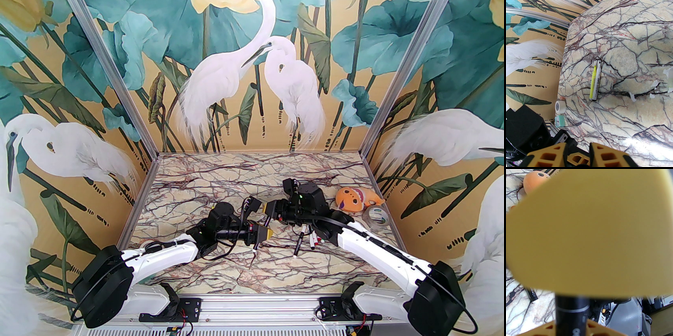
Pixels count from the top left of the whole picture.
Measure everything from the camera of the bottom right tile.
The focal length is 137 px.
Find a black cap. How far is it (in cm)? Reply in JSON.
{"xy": [572, 302], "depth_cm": 4.9}
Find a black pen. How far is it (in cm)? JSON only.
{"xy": [571, 330], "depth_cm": 5.0}
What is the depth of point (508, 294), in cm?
23.2
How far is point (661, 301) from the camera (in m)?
2.69
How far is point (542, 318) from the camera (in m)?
0.26
